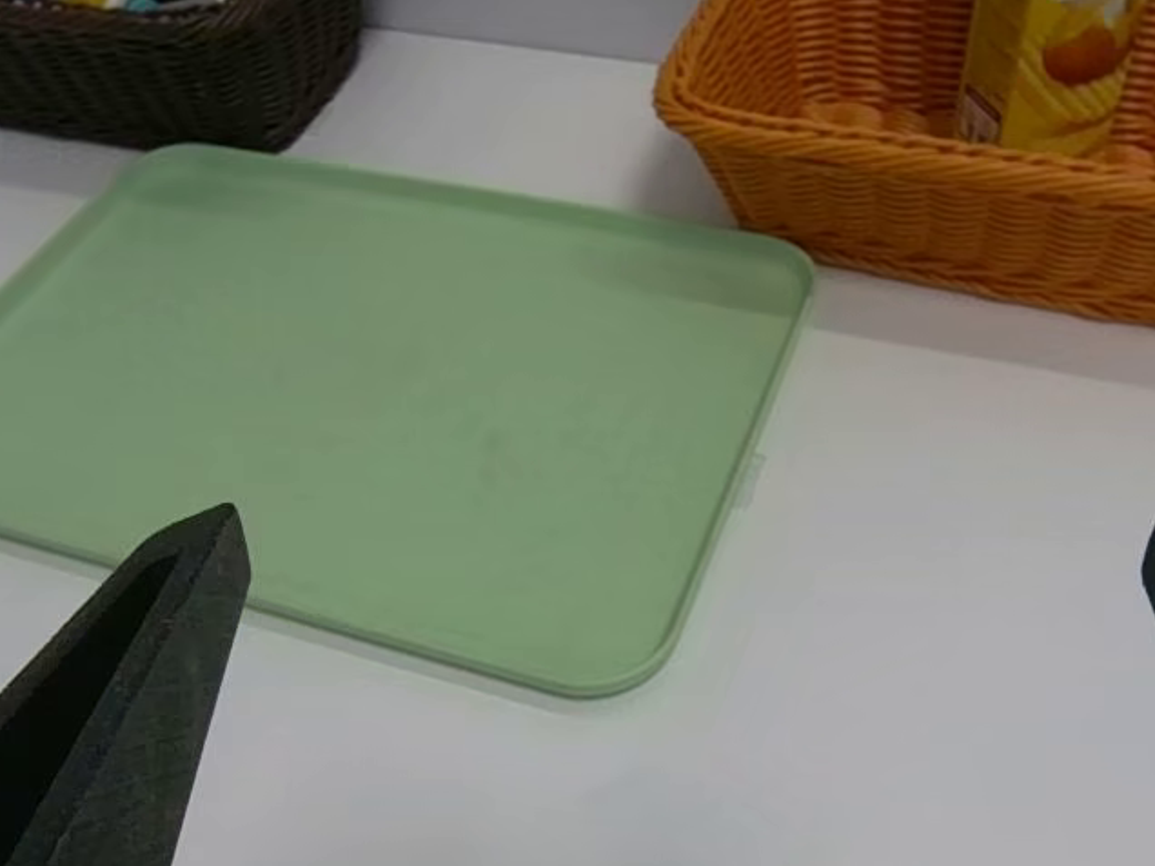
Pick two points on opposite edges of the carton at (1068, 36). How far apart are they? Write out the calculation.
Real span ~ 6.6 cm
Endpoints: (971, 19), (1128, 48)
Span in pixels = sqrt((1128 - 971)**2 + (48 - 19)**2) = 160 px
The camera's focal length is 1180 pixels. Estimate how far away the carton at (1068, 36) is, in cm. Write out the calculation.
Distance = focal length * real span / span in pixels = 1180 * 6.6 / 160 = 48.7 cm
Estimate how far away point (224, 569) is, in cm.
11.5
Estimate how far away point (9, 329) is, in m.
0.568
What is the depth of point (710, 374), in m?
0.512
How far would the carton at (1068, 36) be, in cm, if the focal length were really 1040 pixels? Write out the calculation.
Distance = focal length * real span / span in pixels = 1040 * 6.6 / 160 = 42.9 cm
